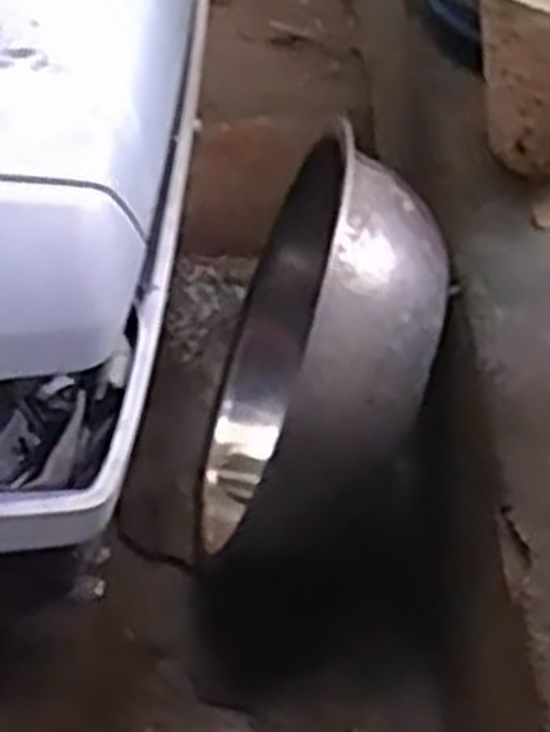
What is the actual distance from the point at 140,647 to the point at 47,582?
13.20 inches

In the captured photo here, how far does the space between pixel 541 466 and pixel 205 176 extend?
4.284 ft

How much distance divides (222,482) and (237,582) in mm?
234

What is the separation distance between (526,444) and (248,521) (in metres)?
0.37

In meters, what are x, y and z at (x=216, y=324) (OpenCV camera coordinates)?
(-0.104, -0.071, 2.131)

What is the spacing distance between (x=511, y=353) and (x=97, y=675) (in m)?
0.70

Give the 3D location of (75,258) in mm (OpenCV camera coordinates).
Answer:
(-178, -95, 1078)

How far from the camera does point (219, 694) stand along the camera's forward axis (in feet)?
5.30

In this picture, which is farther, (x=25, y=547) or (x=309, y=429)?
(x=309, y=429)

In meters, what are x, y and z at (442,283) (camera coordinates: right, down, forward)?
(0.205, -0.099, 1.535)

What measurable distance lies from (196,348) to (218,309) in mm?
99

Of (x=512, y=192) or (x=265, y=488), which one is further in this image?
(x=512, y=192)

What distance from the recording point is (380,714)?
1.57 meters

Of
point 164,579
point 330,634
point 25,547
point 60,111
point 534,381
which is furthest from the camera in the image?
point 164,579

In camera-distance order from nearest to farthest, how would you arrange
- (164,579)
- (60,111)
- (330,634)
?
(60,111), (330,634), (164,579)

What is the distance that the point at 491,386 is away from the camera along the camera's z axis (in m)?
1.39

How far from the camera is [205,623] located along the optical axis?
63.27 inches

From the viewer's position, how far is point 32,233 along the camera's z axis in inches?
42.26

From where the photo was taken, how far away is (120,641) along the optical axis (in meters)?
1.66

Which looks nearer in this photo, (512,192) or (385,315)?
(385,315)

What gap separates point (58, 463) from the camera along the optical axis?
4.309 feet

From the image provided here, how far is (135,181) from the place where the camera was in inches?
46.90

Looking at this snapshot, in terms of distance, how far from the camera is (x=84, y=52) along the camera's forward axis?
1.23 metres
